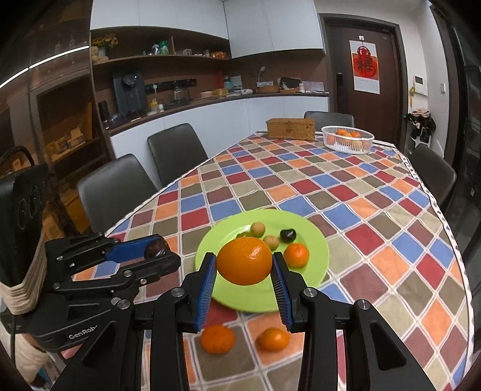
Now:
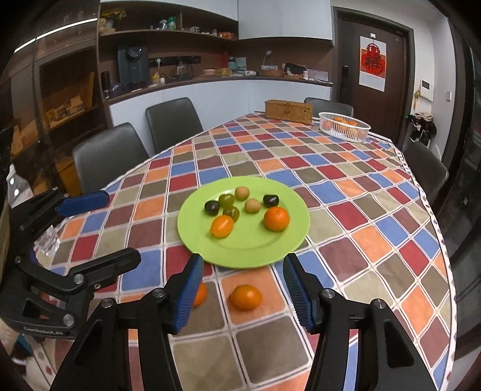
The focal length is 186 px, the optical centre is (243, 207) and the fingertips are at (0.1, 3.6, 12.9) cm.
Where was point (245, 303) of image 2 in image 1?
[274, 344]
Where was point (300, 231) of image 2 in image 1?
[321, 265]
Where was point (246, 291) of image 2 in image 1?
[275, 334]
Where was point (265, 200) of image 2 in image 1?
[282, 235]
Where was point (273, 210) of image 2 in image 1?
[292, 245]
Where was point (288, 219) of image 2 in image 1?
[307, 253]
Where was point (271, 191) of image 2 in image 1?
[286, 223]
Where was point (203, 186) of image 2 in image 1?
[217, 224]
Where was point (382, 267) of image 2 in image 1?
[401, 288]
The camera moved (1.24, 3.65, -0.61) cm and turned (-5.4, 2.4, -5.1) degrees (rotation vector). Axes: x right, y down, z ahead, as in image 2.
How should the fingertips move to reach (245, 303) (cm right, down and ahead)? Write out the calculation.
In image 1: (274, 344)
Lens distortion: too large to triangulate
Depth ~ 18.8 cm
Right of the camera ~ 0.2 cm
Down from the camera ~ 10.7 cm
Offset = (right, down, depth) - fingertips = (0.2, 10.7, 18.8) - (0.1, 3.6, 12.9) = (0.1, 7.1, 5.9) cm
Between the fingers? no
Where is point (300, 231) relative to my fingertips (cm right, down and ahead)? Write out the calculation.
In image 1: (321, 265)
Lens distortion: too large to triangulate
Depth ~ 27.1 cm
Right of the camera ~ 8.7 cm
Down from the camera ~ 3.6 cm
Offset = (right, down, depth) - fingertips = (8.7, 3.6, 27.1) - (0.1, 3.6, 12.9) = (8.6, 0.0, 14.2) cm
Between the fingers? no
